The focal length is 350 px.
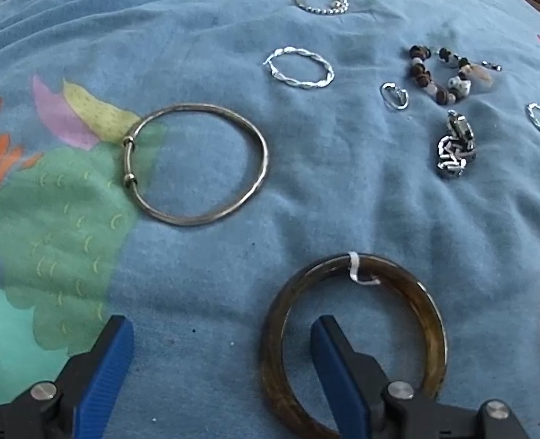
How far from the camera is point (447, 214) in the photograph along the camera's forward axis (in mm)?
154

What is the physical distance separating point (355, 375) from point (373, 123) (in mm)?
137

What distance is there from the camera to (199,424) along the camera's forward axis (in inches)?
3.93

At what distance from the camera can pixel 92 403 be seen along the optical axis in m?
0.069

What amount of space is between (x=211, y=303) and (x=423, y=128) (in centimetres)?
15.0

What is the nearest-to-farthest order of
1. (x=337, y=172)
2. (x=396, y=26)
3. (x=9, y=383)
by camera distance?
(x=9, y=383)
(x=337, y=172)
(x=396, y=26)

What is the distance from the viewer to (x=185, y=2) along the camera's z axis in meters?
0.232

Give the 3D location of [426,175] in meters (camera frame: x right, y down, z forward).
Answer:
(0.080, -0.022, 0.166)

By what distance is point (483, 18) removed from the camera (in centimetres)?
33.2

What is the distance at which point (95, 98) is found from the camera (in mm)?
169

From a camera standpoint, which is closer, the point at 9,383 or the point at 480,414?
the point at 480,414

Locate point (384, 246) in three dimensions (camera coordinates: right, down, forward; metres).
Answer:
(0.048, 0.011, 0.143)

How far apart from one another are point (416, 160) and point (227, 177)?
9.8 cm

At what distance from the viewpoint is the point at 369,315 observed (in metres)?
0.128

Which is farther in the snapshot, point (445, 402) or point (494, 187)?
point (494, 187)

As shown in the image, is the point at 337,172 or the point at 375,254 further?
the point at 337,172

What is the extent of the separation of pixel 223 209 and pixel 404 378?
9.9 cm

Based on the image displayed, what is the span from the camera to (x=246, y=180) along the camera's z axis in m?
0.153

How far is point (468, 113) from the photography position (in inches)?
7.84

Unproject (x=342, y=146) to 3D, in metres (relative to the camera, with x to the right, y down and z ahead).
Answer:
(0.036, -0.035, 0.168)

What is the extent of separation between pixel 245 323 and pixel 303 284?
0.025 meters

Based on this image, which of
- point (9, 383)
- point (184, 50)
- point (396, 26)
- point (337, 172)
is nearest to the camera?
point (9, 383)

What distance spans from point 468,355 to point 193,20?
0.826ft
